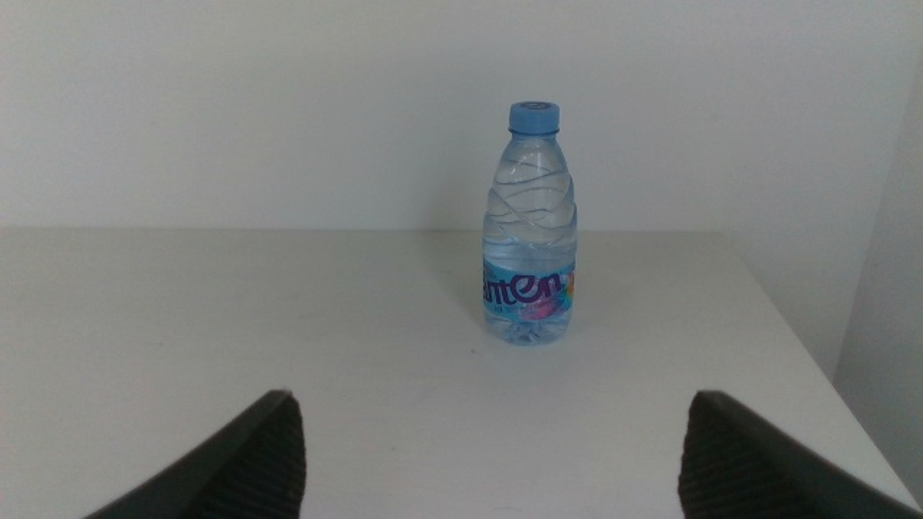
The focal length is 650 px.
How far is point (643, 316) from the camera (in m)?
0.498
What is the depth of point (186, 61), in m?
0.587
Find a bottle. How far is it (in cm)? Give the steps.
Location: (530, 216)
Edge pixels: (529, 101), (529, 343)
Apparent span = 343 − 101 = 242 px
Real span ≈ 16.5 cm
Distance from the camera = focal length × real span / apparent span = 650 × 16.5 / 242 = 44.3 cm
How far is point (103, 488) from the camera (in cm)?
34.3
